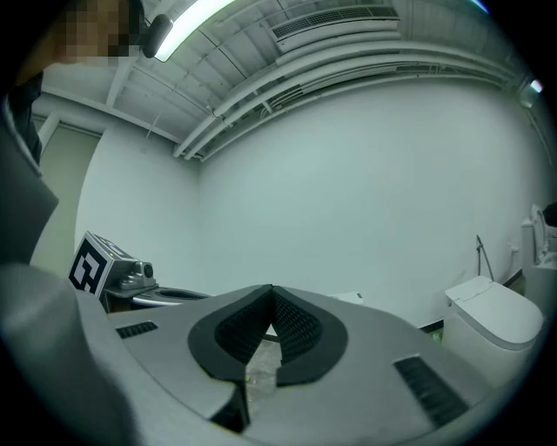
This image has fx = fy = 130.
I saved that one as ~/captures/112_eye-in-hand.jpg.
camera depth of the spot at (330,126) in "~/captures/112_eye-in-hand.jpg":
104.5 centimetres.
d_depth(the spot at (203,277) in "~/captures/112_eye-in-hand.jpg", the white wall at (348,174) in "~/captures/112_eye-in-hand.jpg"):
68.6 centimetres.
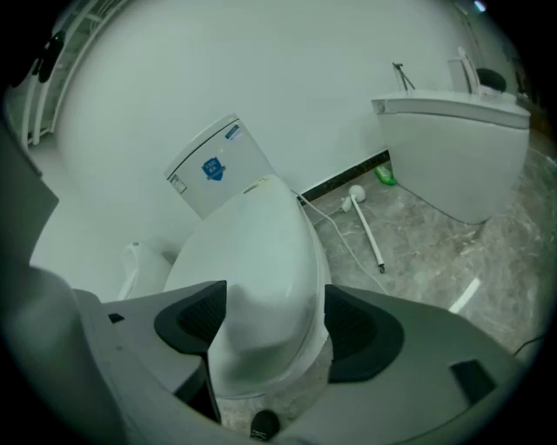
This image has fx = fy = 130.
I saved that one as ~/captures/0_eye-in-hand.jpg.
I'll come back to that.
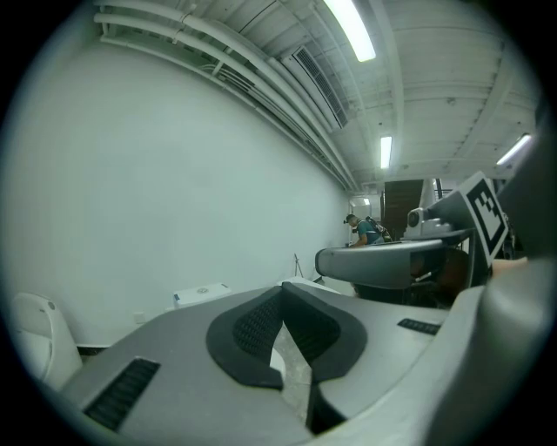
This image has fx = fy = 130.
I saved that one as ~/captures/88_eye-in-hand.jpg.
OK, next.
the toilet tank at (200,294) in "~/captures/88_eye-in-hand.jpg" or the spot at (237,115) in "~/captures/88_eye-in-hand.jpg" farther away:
The spot at (237,115) in "~/captures/88_eye-in-hand.jpg".
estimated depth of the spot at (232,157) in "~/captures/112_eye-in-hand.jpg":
157.3 centimetres.
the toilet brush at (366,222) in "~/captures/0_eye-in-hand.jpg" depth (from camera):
54.9 centimetres.
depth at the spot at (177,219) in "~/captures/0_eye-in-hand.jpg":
90.3 centimetres.
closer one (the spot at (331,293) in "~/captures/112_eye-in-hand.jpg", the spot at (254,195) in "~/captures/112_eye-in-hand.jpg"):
The spot at (331,293) in "~/captures/112_eye-in-hand.jpg".
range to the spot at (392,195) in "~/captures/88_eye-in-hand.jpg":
374.7 centimetres.
